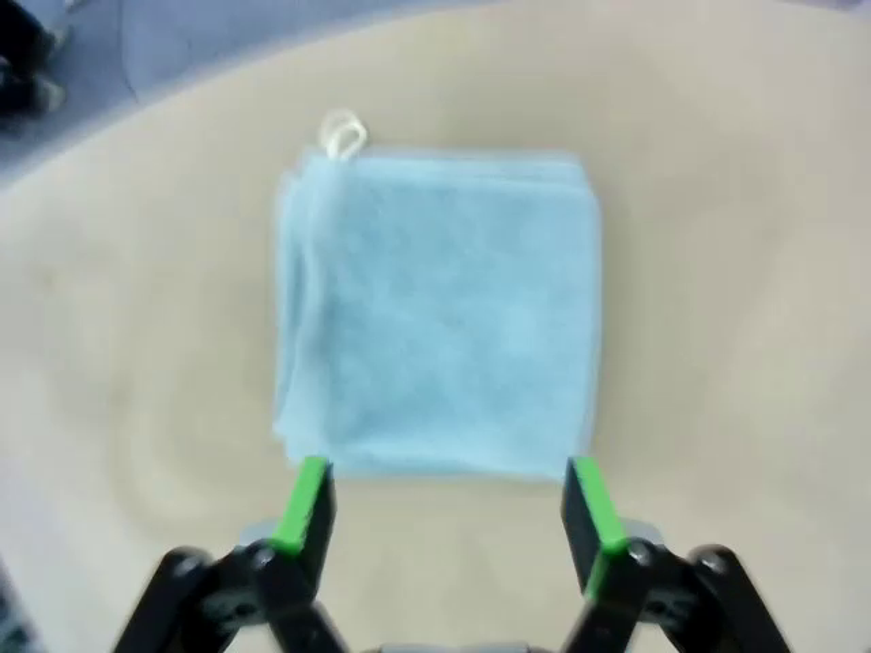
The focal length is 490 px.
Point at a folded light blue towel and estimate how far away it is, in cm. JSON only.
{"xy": [442, 313], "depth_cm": 26.9}
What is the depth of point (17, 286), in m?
0.320
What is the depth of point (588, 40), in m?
0.243
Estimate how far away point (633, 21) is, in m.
0.237
